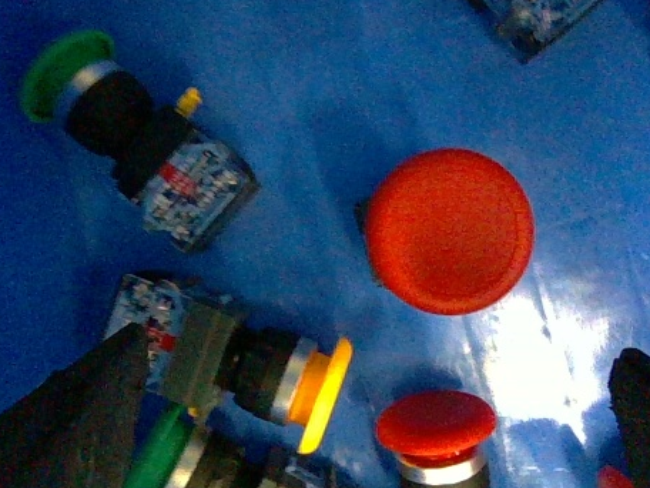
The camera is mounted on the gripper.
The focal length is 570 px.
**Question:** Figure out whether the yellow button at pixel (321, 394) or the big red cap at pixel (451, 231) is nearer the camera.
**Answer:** the big red cap

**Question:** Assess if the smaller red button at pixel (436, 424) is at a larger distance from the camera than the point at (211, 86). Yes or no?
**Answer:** no

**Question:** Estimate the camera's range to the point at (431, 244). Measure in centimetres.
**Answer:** 12.5 cm

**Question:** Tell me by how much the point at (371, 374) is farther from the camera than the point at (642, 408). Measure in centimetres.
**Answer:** 10.3 cm

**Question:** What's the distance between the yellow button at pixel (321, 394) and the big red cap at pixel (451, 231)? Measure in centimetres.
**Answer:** 6.9 cm

